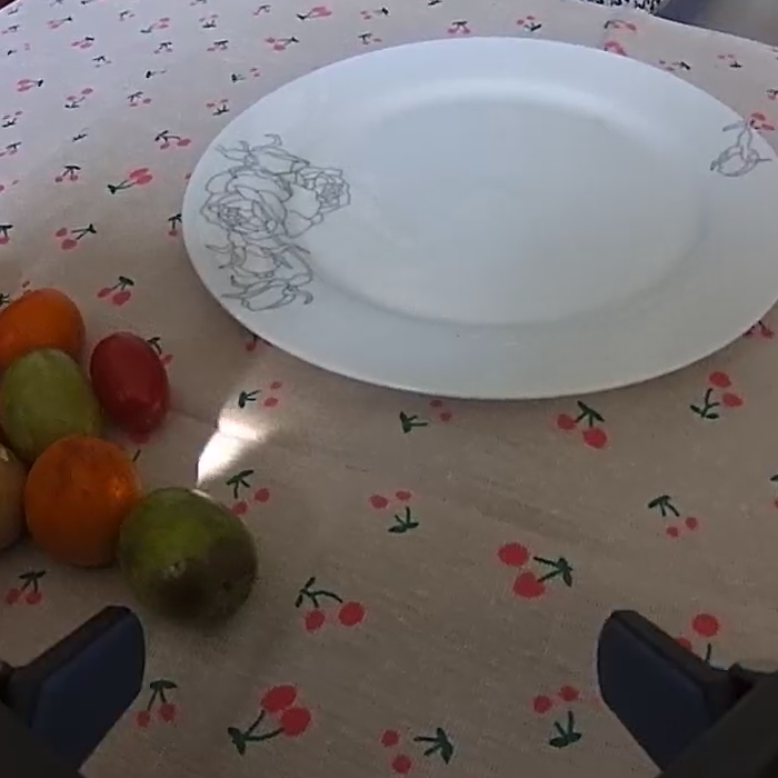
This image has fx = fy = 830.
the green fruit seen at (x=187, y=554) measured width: 1.2 inches
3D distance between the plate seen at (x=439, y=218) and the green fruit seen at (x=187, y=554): 5.8 inches
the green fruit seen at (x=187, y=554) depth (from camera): 6.6 inches
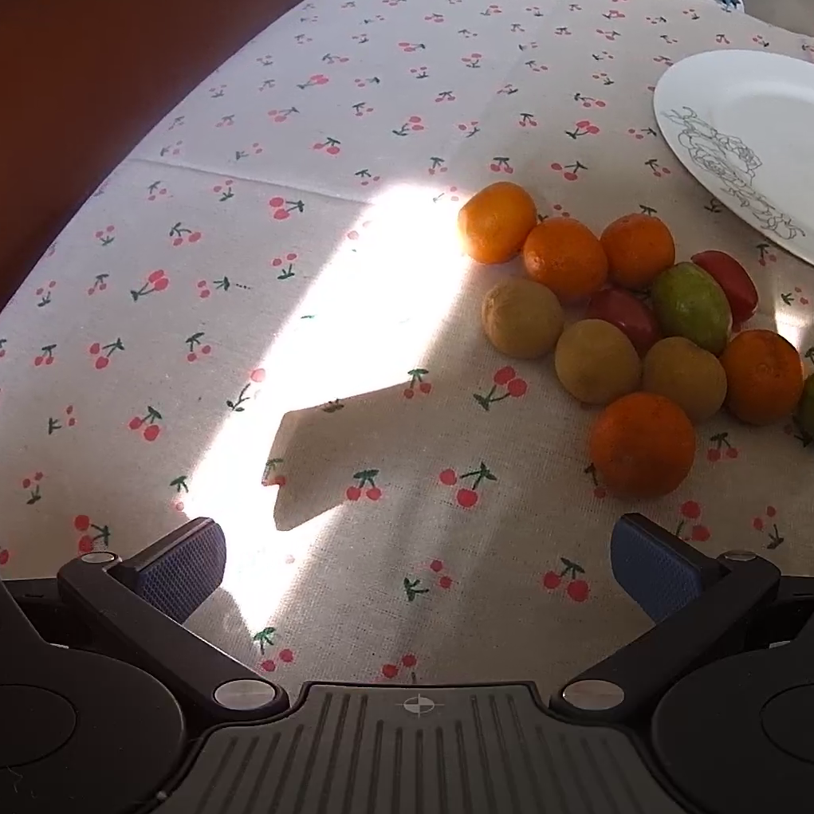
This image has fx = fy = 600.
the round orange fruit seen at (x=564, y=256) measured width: 1.2 inches
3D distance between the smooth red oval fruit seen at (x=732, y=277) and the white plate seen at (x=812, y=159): 5.2 inches
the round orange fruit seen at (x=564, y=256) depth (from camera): 7.8 inches
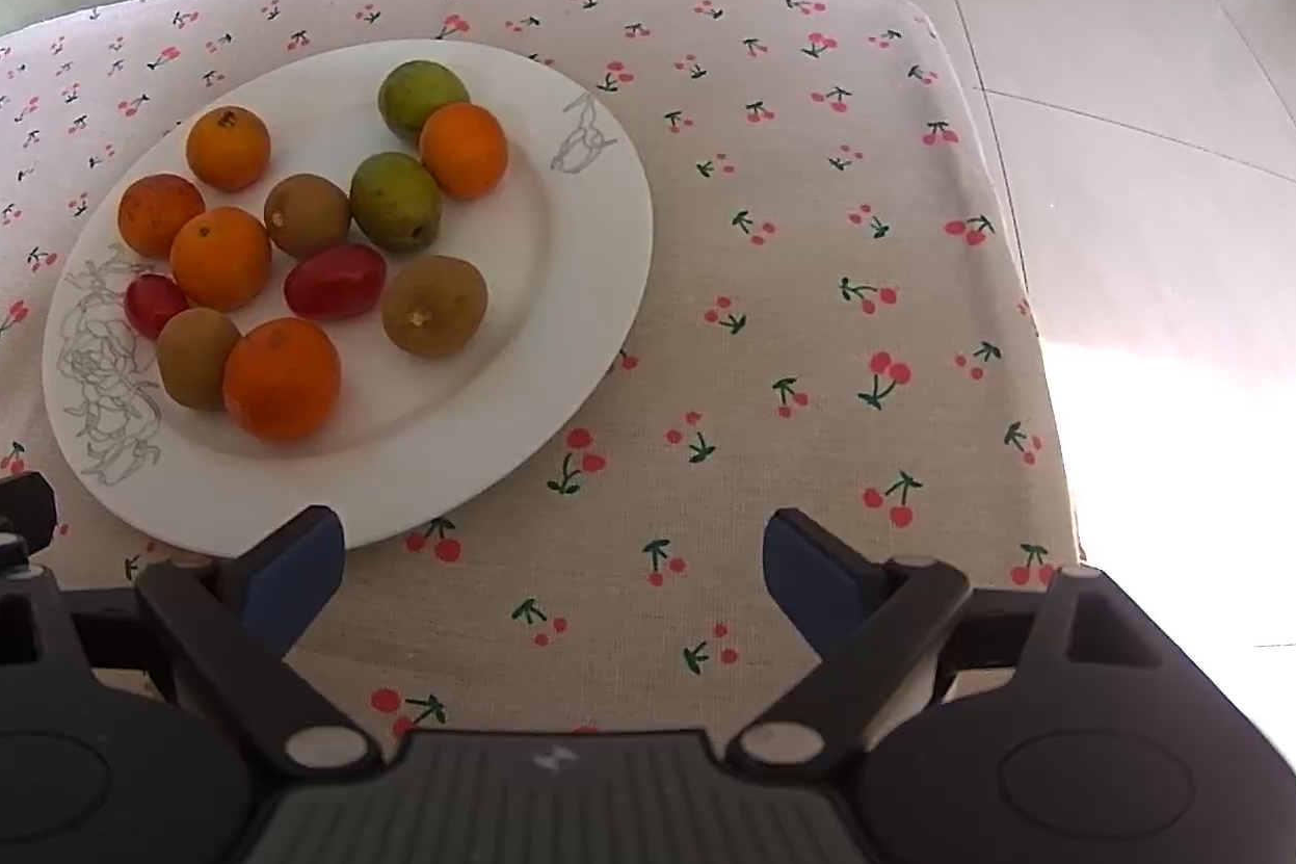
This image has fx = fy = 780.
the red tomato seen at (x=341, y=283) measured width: 0.8 inches
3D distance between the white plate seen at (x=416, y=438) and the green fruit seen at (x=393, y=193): 2.9 inches
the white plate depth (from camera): 7.7 inches
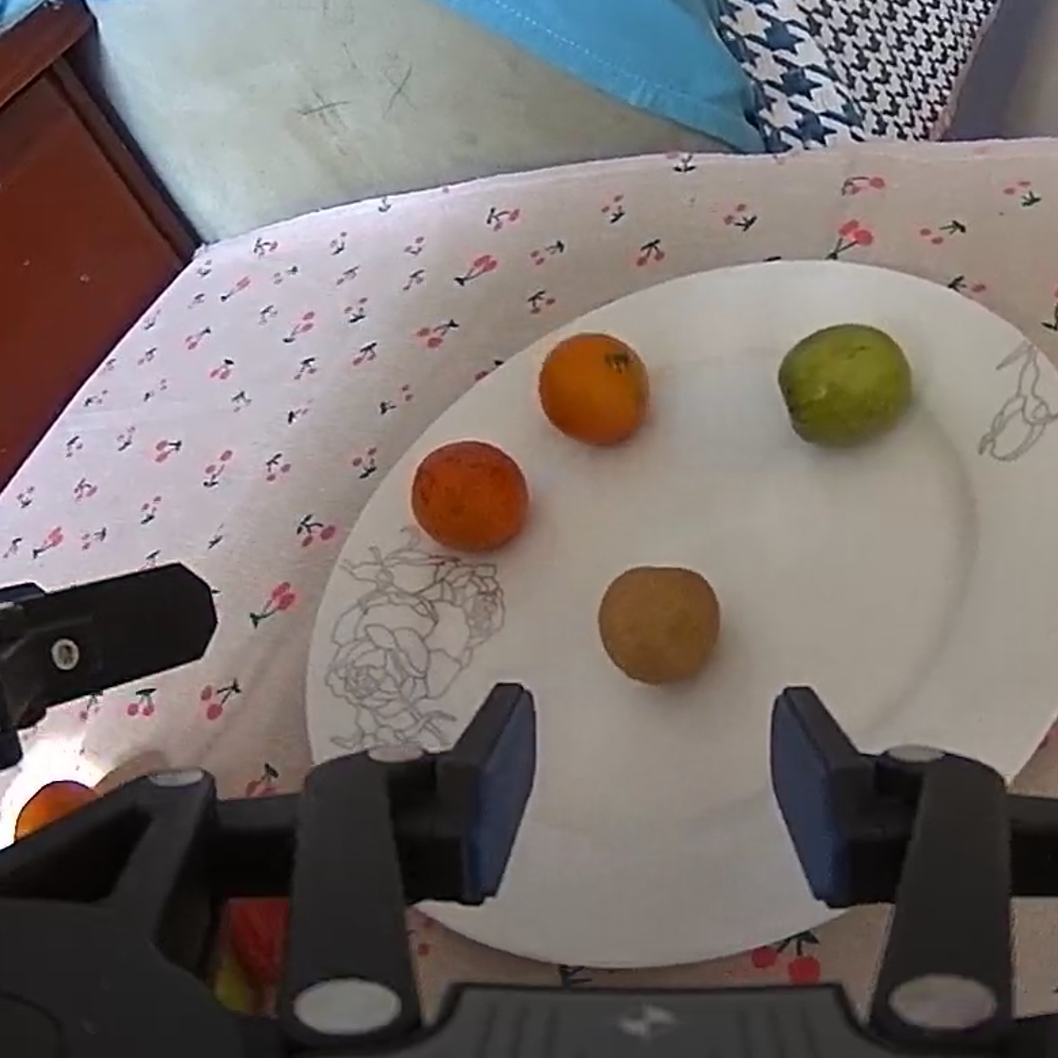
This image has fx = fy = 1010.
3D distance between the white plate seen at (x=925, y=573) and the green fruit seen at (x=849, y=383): 1.9 inches
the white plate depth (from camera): 8.6 inches
